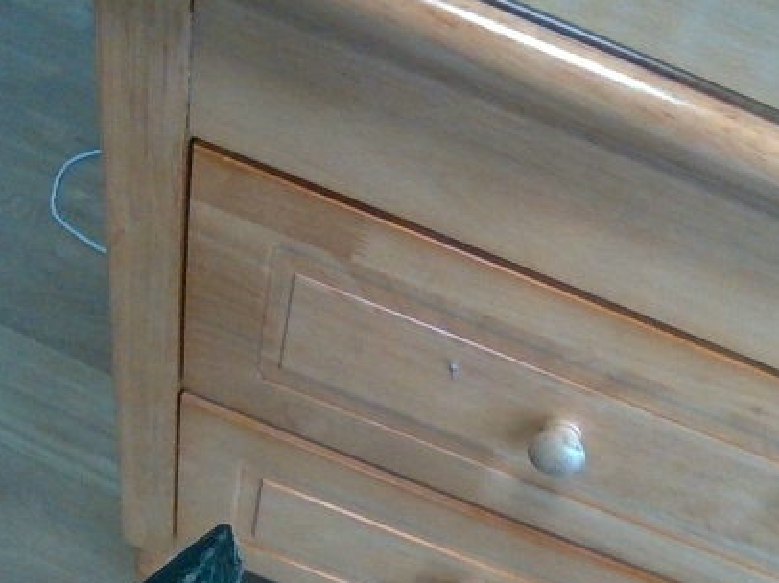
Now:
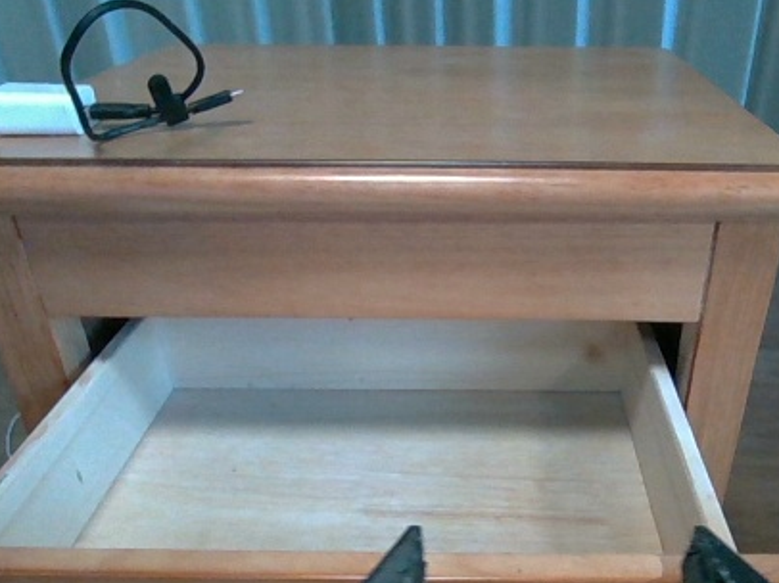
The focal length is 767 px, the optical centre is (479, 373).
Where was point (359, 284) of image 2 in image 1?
[643, 264]
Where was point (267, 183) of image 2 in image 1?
[604, 81]
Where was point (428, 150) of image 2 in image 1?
out of view
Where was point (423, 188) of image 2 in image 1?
out of view
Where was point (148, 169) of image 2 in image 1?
out of view
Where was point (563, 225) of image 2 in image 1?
out of view
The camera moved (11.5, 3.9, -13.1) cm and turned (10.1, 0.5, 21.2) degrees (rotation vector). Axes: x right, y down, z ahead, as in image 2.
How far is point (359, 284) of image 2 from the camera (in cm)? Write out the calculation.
Match in image 1: (643, 264)
Lens distortion: small
Corrected for the turn = (643, 264) rotated by (-10.1, -0.5, -21.2) degrees = (609, 347)
Shift in x = 609 - 359 = 250 px
Pixels from centre = 609 - 479 = 130 px
Depth = (focal length · move right - pixels from centre · move ahead) / shift = (767 · 11.5 - 130 · (-13.1)) / 250 = (8820.5 - (-1703)) / 250 = 10523.5 / 250 = 42.1 cm
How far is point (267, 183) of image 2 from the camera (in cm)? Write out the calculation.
Match in image 1: (604, 81)
Lens distortion: small
Corrected for the turn = (604, 81) rotated by (-10.1, -0.5, -21.2) degrees = (507, 203)
Shift in x = 507 - 267 = 240 px
Pixels from centre = 507 - 479 = 28 px
Depth = (focal length · move right - pixels from centre · move ahead) / shift = (767 · 11.5 - 28 · (-13.1)) / 240 = (8820.5 - (-366.8)) / 240 = 9187.3 / 240 = 38.3 cm
